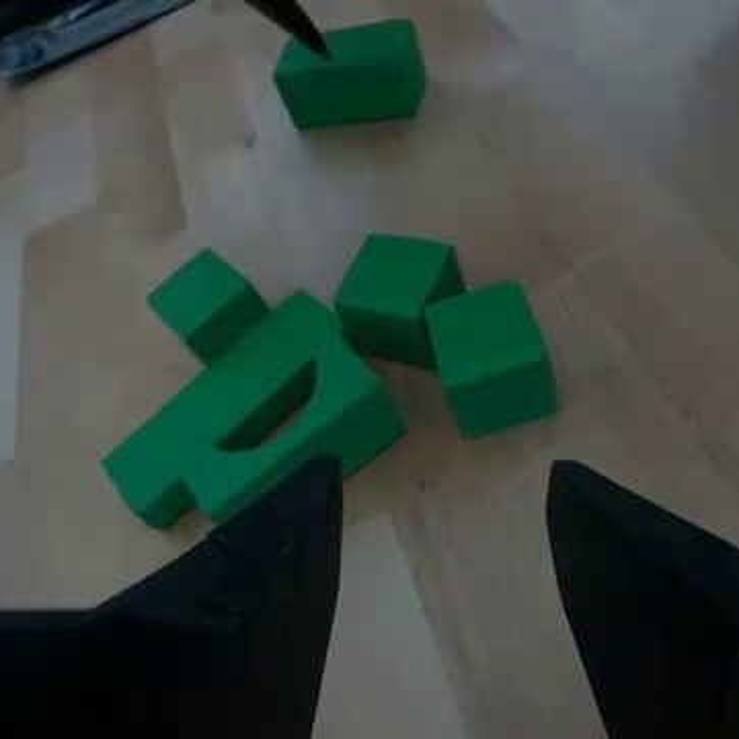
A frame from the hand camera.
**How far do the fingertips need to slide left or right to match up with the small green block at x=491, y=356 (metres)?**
right 0.019m

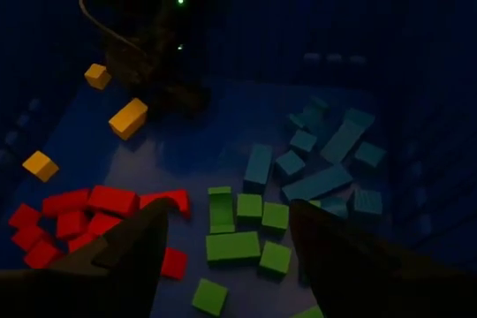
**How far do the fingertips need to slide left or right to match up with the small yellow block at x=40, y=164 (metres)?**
left 0.251m

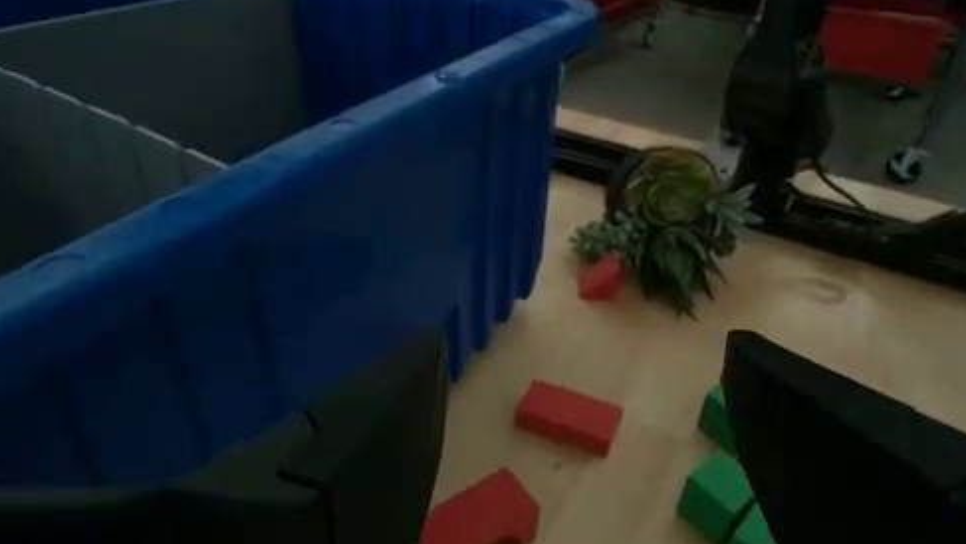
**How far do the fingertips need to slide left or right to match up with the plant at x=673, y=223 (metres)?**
right 0.101m

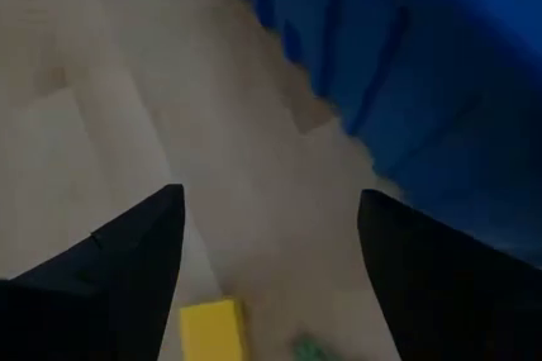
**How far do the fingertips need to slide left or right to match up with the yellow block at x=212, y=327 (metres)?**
left 0.022m

